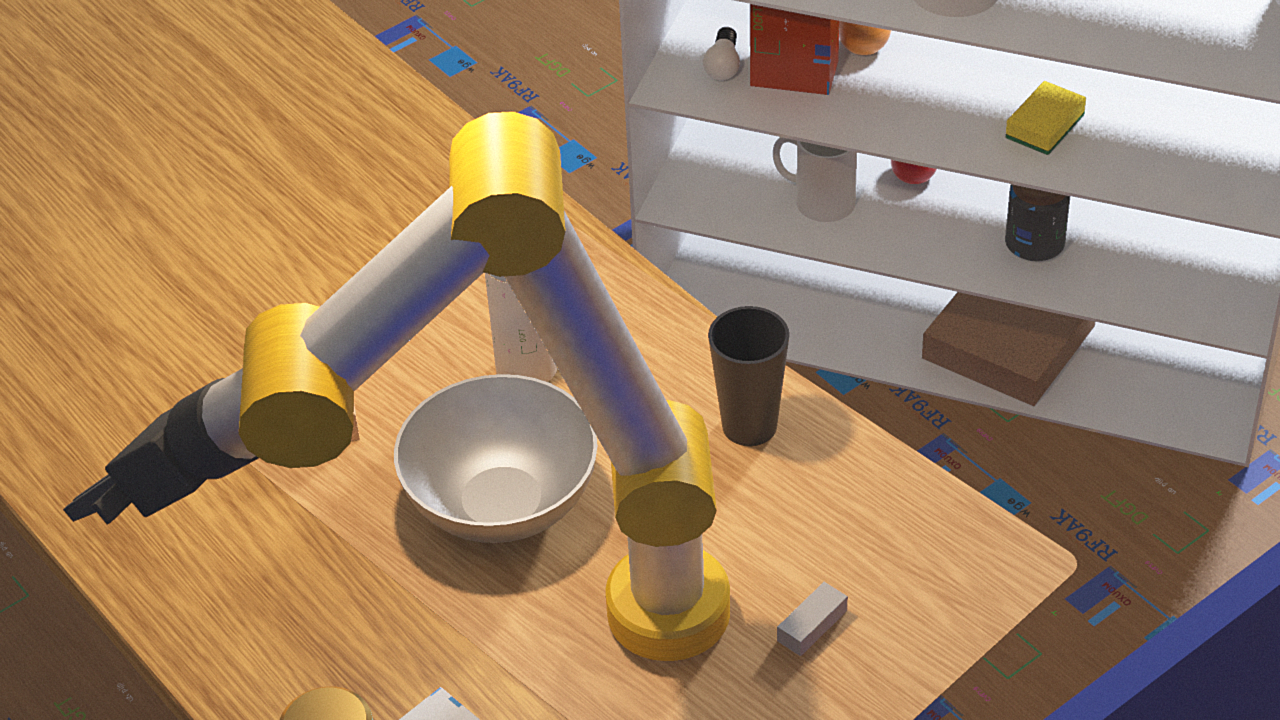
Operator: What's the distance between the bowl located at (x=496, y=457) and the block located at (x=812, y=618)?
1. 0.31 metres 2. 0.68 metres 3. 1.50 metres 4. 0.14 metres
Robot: 1. 0.31 metres
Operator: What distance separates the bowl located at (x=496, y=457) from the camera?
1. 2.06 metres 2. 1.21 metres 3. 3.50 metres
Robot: 1. 2.06 metres
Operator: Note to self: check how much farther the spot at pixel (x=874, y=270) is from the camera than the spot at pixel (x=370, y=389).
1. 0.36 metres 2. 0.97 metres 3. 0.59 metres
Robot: 2. 0.97 metres
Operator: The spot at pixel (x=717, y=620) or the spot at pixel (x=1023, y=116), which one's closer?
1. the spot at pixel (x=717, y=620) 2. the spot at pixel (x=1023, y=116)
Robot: 1. the spot at pixel (x=717, y=620)
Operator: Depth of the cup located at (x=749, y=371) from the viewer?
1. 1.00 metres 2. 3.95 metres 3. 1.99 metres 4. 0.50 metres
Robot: 3. 1.99 metres
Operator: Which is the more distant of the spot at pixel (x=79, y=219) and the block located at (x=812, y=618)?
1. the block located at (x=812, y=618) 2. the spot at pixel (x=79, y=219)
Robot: 2. the spot at pixel (x=79, y=219)
